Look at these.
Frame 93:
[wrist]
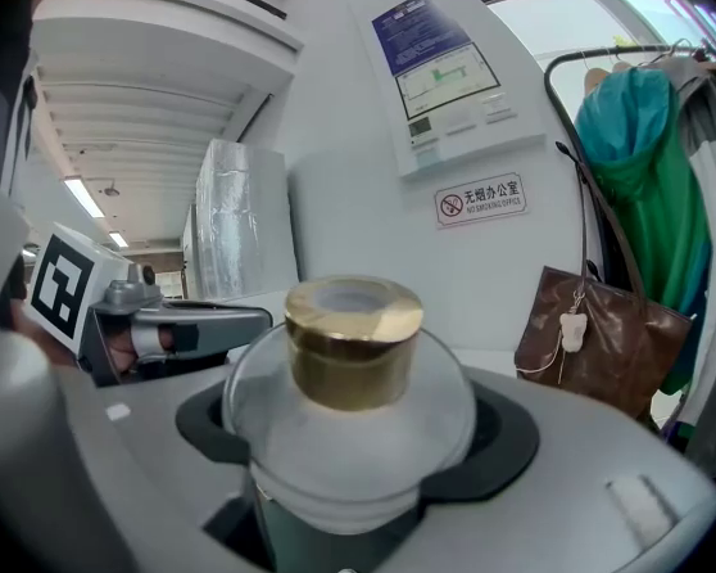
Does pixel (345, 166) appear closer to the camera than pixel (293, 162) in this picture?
yes

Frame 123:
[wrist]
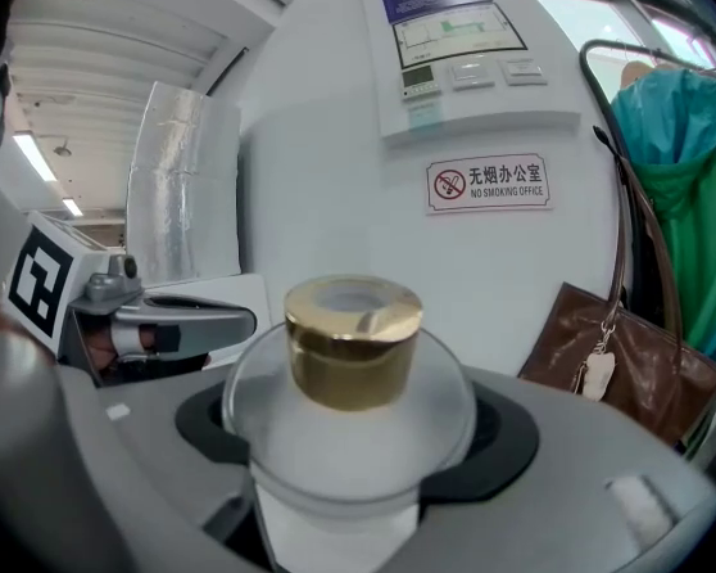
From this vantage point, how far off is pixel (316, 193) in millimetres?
about 497 millimetres

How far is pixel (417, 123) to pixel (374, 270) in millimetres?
about 333 millimetres

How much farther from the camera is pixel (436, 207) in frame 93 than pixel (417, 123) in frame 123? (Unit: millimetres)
215 millimetres

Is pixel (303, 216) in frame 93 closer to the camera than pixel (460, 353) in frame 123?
no

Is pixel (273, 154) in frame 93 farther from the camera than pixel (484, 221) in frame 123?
yes

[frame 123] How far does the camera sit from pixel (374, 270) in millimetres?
about 455 millimetres

